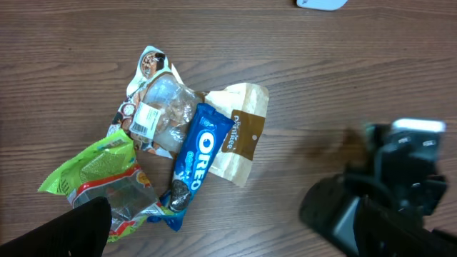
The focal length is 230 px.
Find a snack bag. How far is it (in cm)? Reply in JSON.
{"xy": [102, 173], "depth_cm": 30.9}
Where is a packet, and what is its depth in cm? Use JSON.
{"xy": [211, 125], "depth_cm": 31.7}
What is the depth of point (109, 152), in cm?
31.2
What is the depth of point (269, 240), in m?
0.393
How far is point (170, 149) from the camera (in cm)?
34.9
